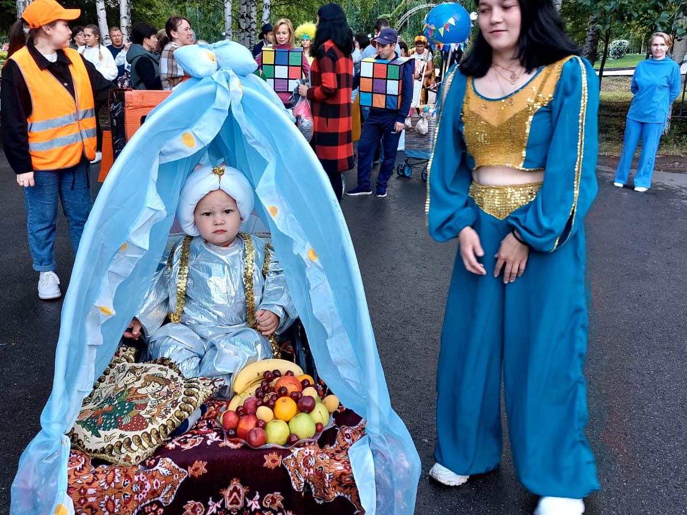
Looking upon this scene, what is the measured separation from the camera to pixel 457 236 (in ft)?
8.44

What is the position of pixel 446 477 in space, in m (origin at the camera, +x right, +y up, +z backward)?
(0.44, -0.95, -2.77)

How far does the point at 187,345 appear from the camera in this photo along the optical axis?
109 inches

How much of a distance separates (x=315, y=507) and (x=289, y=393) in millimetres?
426

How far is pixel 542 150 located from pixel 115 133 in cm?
447

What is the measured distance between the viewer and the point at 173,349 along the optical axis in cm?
274

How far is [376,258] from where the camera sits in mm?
5648

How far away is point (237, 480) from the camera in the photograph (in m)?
2.14

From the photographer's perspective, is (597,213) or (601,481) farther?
(597,213)

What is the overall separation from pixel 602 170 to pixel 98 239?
29.9 feet

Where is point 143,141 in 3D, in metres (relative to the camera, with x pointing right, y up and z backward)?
(-0.73, 0.42, -2.23)

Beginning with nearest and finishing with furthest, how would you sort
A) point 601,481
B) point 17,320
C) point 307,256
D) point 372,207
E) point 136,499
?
point 136,499 < point 307,256 < point 601,481 < point 17,320 < point 372,207

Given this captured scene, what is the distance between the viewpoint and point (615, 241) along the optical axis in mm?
6332

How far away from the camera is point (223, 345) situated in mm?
2766

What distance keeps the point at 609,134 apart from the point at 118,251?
13.1 meters

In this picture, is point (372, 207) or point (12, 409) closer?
point (12, 409)

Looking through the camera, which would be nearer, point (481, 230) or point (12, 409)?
point (481, 230)

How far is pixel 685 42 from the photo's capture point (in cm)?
1162

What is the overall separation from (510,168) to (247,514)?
1.57 metres

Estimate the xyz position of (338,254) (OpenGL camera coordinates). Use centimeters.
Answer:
(-2, 1, -231)

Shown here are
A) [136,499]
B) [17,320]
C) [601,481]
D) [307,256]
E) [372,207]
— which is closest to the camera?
[136,499]

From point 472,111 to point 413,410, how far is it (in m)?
1.66

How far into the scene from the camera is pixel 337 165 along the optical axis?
250 inches
